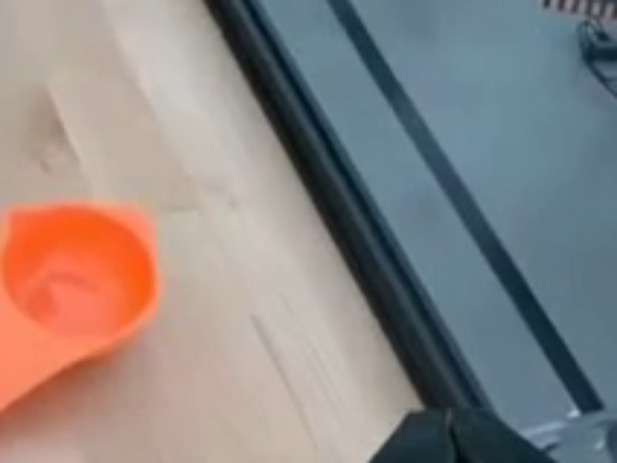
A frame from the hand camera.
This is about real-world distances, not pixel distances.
Q1. distance between pixel 152,292 and pixel 382,42? Round it.
A1. 2.0m

Q2. how about pixel 152,292, is it farther than 0.26m from the camera
A2. yes

Q3. From where this photo was taken, how far away is pixel 228,211? Round it.
A3. 0.4m

Q4. I'm trying to figure out if pixel 571,199 or pixel 260,333 is closer to the camera. Which?
A4. pixel 260,333

Q5. What is the depth value of pixel 379,97? Round it.
A5. 2.1m

Q6. Can you tell how far pixel 516,59 is from the camera? Round it.
A6. 2.5m

Q7. How far into the scene is pixel 382,42, counting from the camera? Round it.
A7. 2.3m

